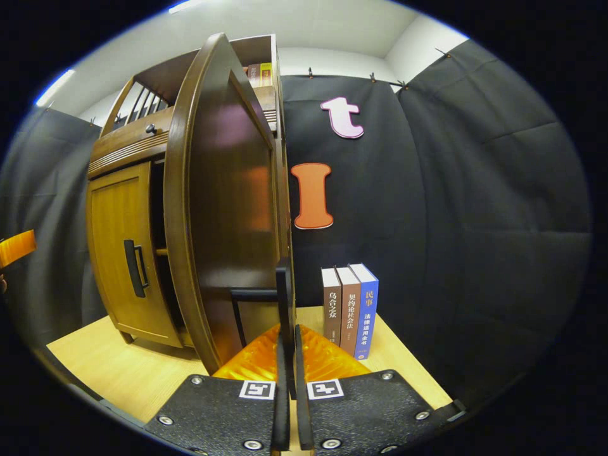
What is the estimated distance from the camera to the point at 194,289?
9.1cm

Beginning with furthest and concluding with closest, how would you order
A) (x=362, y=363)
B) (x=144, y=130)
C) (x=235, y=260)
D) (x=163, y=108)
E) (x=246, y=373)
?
(x=163, y=108)
(x=362, y=363)
(x=144, y=130)
(x=235, y=260)
(x=246, y=373)

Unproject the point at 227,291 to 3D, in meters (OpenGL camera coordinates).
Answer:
(-0.053, -0.050, -0.128)

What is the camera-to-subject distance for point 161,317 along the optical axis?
354 mm

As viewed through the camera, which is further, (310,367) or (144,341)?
(144,341)

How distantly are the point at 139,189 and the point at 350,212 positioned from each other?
0.765m

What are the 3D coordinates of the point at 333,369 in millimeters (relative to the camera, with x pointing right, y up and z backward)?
(16, -74, -71)

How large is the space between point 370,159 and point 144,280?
0.970m

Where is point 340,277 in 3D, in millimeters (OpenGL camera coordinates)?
(88, -131, -460)

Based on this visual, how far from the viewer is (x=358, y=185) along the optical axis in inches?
33.31

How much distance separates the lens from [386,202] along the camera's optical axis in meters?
0.850

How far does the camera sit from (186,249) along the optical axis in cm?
8.9

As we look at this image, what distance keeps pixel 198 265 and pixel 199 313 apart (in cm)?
3.2

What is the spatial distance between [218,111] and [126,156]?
0.429 metres

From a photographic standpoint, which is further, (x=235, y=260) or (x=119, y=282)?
(x=119, y=282)

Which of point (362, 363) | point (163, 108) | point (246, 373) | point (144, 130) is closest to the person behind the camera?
point (246, 373)

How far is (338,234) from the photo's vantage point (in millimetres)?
849

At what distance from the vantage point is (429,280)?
2.714 feet

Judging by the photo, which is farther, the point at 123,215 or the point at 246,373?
the point at 123,215

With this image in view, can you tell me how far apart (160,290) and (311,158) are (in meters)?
0.785

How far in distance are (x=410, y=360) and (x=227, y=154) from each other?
60.8 cm

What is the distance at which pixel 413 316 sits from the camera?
2.801 feet

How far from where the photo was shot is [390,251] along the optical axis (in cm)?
85.4
